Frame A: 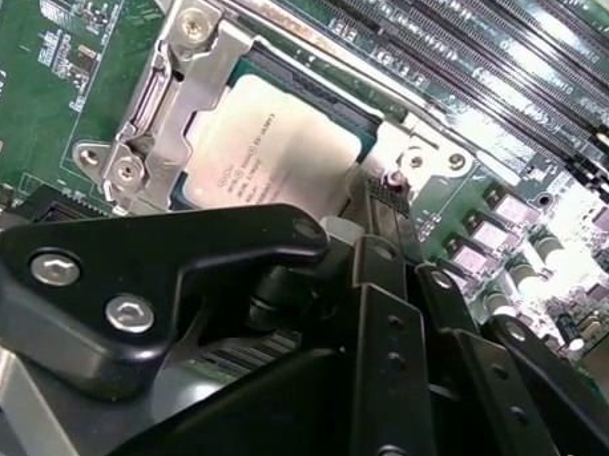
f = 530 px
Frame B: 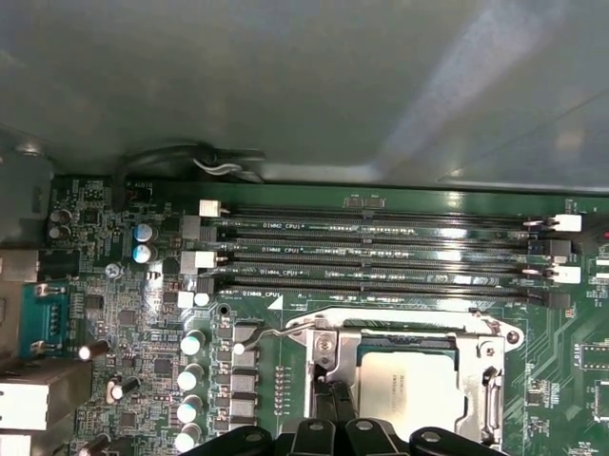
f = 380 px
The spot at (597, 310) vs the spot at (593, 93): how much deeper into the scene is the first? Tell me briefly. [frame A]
Around 3.7 cm, I think.
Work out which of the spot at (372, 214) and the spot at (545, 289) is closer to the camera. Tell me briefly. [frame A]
That's the spot at (372, 214).
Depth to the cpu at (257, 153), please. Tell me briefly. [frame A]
Maybe 15.0 cm.
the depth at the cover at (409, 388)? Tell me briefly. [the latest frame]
15.5 cm.
